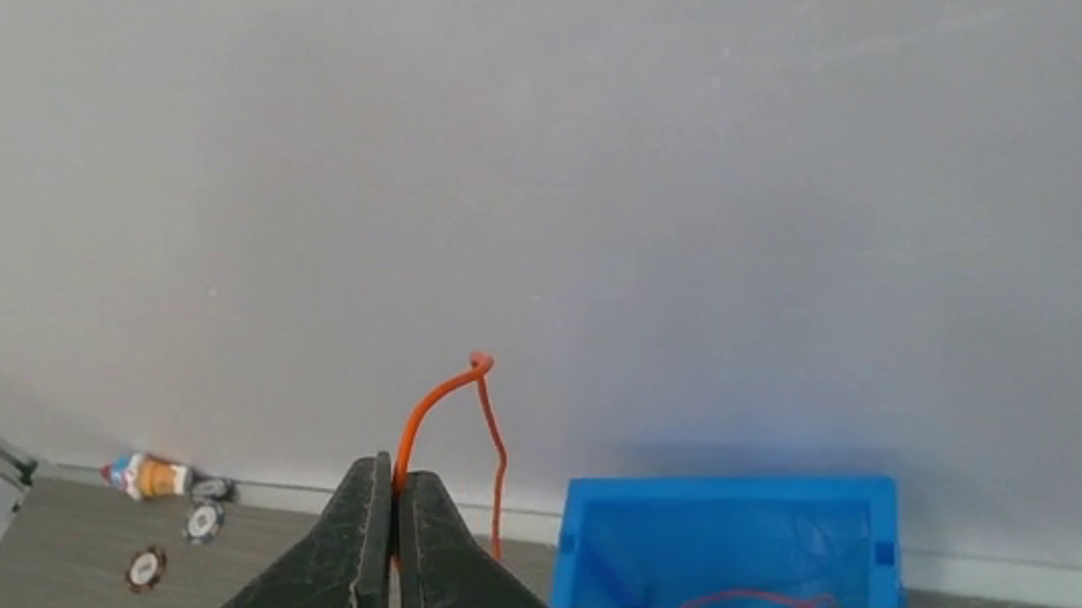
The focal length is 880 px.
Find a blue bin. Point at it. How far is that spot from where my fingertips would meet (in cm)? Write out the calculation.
Where the fingertips would meet: at (394, 483), depth: about 14.9 cm
Blue bin: at (689, 552), depth: about 46.8 cm
Forward = object depth - fingertip depth = 46.8 - 14.9 = 31.9 cm
Right of the fingertips: about 15.2 cm
Down from the fingertips: about 7.3 cm
Total distance = sqrt(forward^2 + right^2 + down^2) = sqrt(31.9^2 + 15.2^2 + 7.3^2) = 36.1 cm
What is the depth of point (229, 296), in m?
0.491
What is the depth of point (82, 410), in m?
0.732
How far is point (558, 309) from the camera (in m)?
0.400
